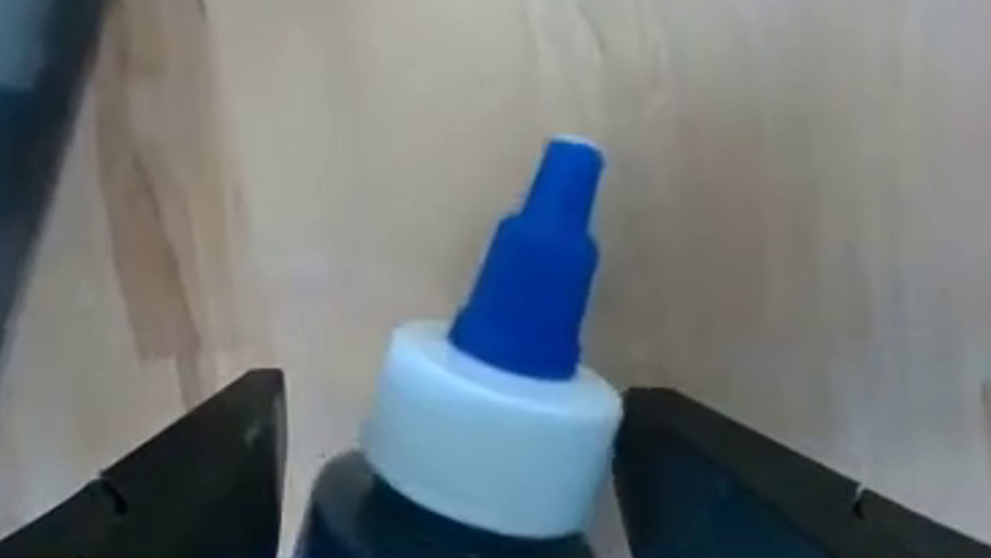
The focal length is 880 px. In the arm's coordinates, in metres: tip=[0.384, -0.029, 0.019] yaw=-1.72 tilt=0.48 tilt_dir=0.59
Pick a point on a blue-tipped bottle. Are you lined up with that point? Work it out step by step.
Blue-tipped bottle: at (456, 453)
Spot straight below the gripper: (456, 413)
Offset right in the image ≈ 0.005 m
Offset up in the image ≈ 0.000 m
Image right, in the arm's axes = (cos(yaw), sin(yaw)) = (cos(-1.72), sin(-1.72)) = (-0.149, -0.989)
Image up, in the arm's axes = (-sin(yaw), cos(yaw)) = (0.989, -0.149)
Move = offset right × image right + offset up × image up = 0.005 × (-0.149, -0.989) + 0.000 × (0.989, -0.149) = (-0.001, -0.005) m
Goal = tip + move = (0.384, -0.029) + (-0.001, -0.005) = (0.383, -0.034) m
Length of the move = √((-0.001)² + (-0.005)²) = 0.005 m
Lined up (within 0.02 m)? 0.005 < 0.02, so yes
